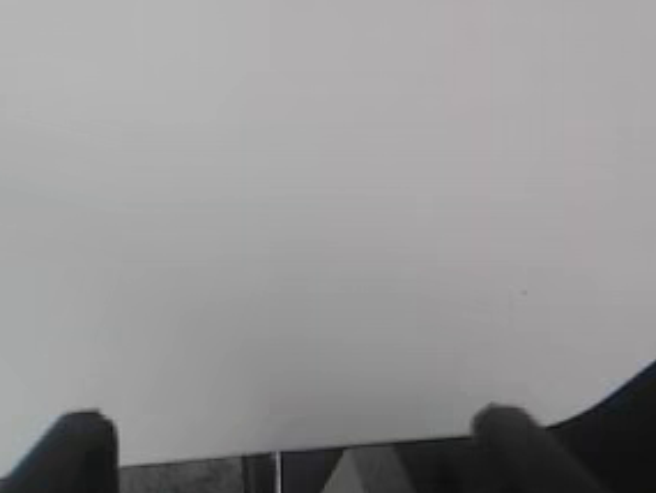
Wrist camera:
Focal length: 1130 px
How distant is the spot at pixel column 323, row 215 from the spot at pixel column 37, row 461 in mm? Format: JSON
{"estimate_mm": 214}
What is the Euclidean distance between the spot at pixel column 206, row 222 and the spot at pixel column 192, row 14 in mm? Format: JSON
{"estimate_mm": 57}
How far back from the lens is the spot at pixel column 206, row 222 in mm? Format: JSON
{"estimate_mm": 311}
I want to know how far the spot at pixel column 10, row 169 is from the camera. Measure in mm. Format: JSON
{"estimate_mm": 304}
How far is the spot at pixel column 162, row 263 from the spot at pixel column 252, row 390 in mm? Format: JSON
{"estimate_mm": 44}
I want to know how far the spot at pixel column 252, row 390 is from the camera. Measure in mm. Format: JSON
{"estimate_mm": 318}
